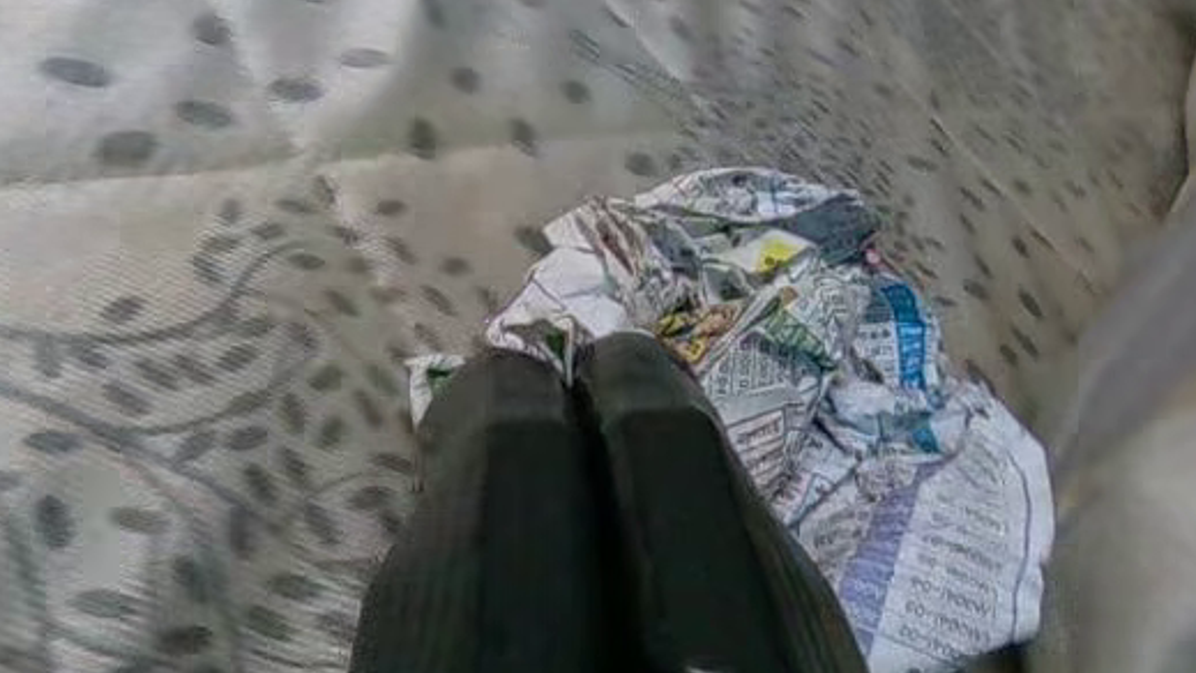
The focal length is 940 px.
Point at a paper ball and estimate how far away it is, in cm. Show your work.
Position in the image: (793, 374)
Edges: (598, 202), (1040, 596)
Apparent size = sqrt((1040 - 598)^2 + (596 - 202)^2) = 592 px
True size ≈ 8.1 cm
Distance from the camera = focal length * true size / apparent size = 940 * 8.1 / 592 = 12.9 cm
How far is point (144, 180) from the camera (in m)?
0.12
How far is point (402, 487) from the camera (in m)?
0.10
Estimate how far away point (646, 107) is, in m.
0.18
